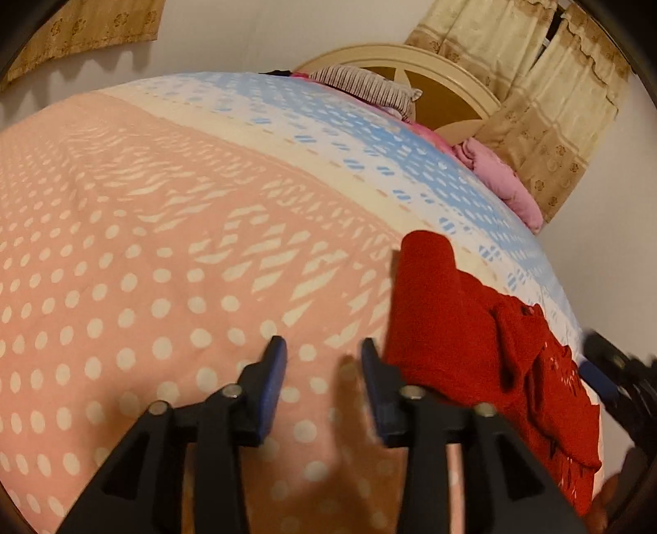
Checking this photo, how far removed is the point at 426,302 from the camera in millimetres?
148

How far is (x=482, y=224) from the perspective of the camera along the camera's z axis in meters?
0.453

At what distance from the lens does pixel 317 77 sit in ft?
3.629

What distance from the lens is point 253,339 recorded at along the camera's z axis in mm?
116

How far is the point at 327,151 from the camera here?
31.0cm

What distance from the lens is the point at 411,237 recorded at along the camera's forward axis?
0.663ft

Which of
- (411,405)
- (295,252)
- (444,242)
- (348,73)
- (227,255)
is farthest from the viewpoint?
(348,73)

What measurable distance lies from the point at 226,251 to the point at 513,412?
24.6 centimetres

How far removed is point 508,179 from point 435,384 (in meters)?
1.299

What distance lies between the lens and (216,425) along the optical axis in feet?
0.189

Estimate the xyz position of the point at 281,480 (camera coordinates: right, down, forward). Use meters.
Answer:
(-0.018, 0.085, 0.073)

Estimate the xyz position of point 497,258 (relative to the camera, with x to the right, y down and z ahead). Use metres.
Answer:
(0.267, -0.017, 0.335)

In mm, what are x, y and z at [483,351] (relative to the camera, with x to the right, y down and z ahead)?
(124, 65, 166)

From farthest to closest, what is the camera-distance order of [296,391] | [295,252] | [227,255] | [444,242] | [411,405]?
[444,242] → [295,252] → [227,255] → [296,391] → [411,405]

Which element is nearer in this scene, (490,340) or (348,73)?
(490,340)

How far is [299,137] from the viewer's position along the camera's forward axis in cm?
31.0

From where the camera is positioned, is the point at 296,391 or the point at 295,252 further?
the point at 295,252

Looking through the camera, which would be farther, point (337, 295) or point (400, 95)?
point (400, 95)

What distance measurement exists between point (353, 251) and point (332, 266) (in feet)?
0.094

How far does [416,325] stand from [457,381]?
0.041m

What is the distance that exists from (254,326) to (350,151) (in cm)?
31.1

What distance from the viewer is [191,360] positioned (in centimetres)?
9.2

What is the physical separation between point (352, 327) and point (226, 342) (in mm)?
73
